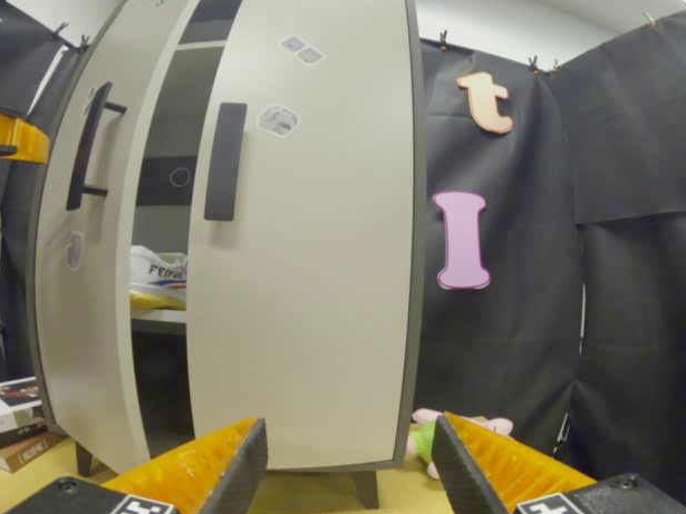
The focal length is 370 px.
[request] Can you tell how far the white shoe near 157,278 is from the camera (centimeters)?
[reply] 37.3
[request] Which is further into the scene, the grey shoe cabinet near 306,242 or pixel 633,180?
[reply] pixel 633,180
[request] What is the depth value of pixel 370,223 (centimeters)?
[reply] 39.5
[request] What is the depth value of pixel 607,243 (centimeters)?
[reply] 85.7
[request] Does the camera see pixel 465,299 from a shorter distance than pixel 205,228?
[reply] No.
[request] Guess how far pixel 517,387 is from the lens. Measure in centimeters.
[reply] 94.1
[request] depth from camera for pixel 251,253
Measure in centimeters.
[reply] 36.3
